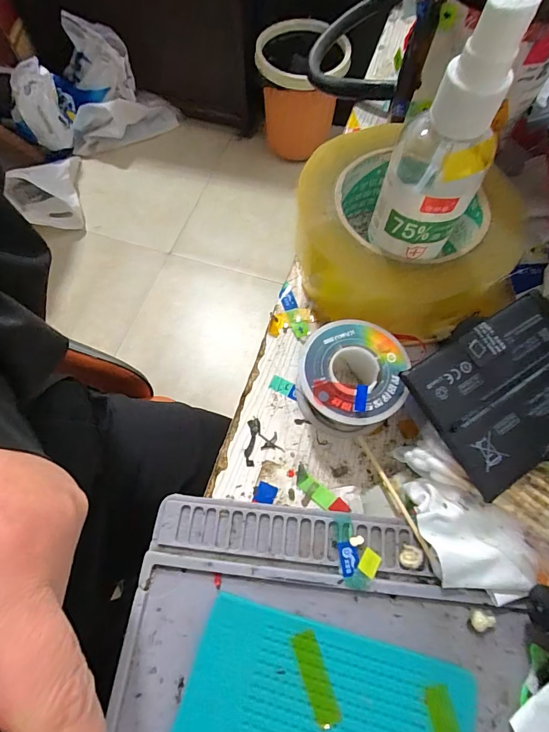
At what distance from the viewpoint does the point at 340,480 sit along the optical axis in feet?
0.637

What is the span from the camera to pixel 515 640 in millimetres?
162

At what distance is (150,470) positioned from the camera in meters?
0.369

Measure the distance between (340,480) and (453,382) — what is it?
0.073 meters

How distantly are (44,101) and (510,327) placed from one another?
1.375 metres

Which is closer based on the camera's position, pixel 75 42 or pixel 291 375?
pixel 291 375

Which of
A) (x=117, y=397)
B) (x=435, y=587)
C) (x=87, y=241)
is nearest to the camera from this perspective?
(x=435, y=587)

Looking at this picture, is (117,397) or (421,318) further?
(117,397)

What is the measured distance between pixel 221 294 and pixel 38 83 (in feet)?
2.478

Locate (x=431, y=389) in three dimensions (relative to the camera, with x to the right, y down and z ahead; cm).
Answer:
(7.1, 1.0, 17.1)

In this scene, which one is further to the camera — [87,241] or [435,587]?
[87,241]

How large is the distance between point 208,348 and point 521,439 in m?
0.925

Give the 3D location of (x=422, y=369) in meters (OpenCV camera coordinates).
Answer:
(0.067, 0.002, 0.173)

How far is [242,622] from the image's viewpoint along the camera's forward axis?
0.161 metres

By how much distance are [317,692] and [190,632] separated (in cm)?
5.7

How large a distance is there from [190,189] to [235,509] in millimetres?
1306

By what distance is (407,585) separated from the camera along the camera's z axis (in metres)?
0.168

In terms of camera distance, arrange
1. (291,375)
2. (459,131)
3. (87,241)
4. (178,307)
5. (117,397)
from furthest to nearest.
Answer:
(87,241) > (178,307) > (117,397) > (291,375) > (459,131)

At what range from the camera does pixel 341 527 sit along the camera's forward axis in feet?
0.586

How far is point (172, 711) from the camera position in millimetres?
152

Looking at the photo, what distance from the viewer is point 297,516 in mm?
181

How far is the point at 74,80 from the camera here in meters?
1.260

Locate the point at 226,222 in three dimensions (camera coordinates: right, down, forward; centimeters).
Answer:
(-15.5, -46.4, 123.2)
